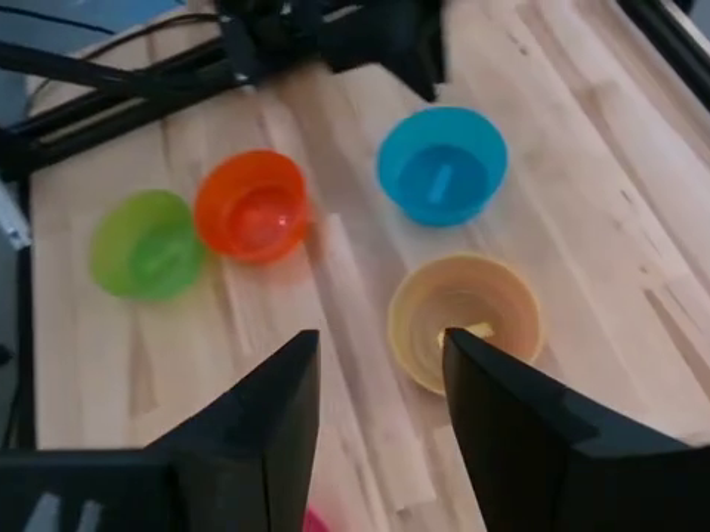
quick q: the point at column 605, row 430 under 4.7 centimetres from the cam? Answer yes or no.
no
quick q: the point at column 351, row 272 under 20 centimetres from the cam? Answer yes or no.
no
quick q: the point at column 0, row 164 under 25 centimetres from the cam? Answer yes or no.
no
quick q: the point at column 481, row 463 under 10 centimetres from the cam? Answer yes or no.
yes
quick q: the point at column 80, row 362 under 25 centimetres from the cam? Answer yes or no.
no
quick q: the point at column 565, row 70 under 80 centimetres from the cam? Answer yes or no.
yes
